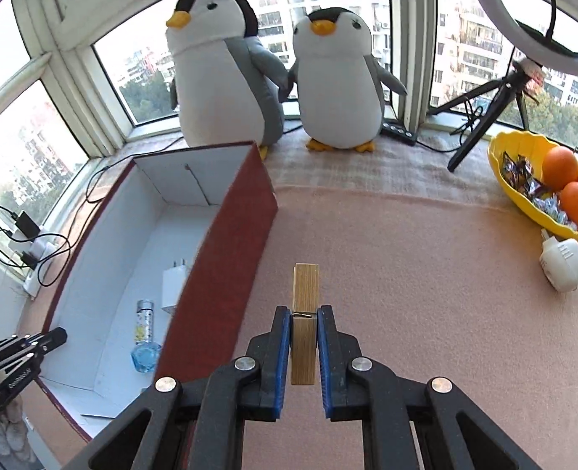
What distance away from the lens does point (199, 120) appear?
0.357m

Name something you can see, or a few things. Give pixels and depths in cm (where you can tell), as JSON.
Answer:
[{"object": "bay windows", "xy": [142, 81]}, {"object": "wooden clothespin", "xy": [304, 325], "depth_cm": 11.0}]

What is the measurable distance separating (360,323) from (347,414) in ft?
0.590

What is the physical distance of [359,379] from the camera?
0.216 ft

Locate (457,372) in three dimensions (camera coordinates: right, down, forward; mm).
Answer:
(154, 125, 175)

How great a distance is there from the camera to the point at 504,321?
0.187 metres

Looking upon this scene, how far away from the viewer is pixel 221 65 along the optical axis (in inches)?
11.44

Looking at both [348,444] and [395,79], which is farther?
[395,79]

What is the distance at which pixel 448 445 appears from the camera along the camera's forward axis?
3.6cm

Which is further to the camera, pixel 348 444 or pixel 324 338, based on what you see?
pixel 348 444

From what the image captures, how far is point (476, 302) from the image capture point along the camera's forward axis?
20.8 centimetres

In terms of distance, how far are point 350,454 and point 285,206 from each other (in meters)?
0.285

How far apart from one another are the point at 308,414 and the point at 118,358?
235mm

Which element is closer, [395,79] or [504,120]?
[395,79]

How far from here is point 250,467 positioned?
16.2 cm

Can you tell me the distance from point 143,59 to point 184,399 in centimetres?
64.2

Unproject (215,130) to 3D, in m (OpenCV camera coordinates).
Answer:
(-0.113, -0.159, 0.364)

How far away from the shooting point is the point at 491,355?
173mm
